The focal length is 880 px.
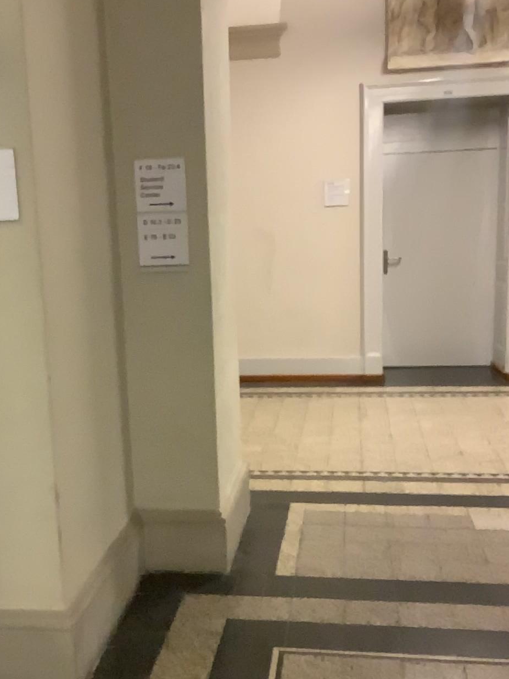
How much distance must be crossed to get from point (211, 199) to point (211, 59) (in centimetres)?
57

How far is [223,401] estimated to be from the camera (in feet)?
12.5

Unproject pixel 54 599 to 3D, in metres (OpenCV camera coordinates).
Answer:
(-0.65, 0.84, 2.82)

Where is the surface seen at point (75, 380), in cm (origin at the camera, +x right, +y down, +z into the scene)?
(-61, 14, 297)

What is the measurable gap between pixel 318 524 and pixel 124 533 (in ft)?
3.77

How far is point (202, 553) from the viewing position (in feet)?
12.2

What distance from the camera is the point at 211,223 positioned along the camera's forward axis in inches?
149

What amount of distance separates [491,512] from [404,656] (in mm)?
1539

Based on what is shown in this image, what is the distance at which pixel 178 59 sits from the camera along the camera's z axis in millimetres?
3470

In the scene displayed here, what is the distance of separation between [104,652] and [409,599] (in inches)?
47.4

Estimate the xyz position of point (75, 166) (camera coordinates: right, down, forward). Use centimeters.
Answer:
(-63, -61, 311)

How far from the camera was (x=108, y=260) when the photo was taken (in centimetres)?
344

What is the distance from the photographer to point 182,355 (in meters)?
3.71

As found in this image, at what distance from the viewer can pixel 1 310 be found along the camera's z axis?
2690 millimetres

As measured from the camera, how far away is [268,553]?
3914mm

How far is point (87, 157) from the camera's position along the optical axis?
3.32 m
